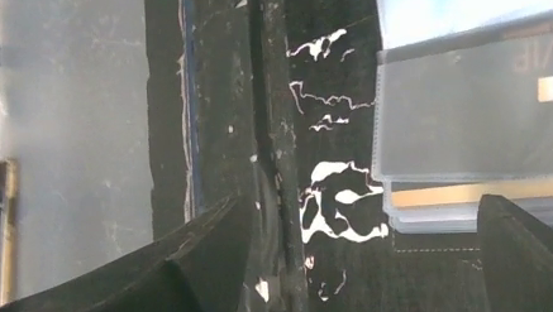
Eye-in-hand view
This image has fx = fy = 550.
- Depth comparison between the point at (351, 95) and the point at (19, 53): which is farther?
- the point at (19, 53)
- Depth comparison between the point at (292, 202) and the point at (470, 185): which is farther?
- the point at (292, 202)
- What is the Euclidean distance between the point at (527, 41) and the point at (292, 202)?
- 6.1in
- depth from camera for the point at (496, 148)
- 7.2in
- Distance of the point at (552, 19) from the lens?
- 6.8in
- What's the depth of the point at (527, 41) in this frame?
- 7.0in
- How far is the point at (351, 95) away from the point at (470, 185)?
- 3.5in
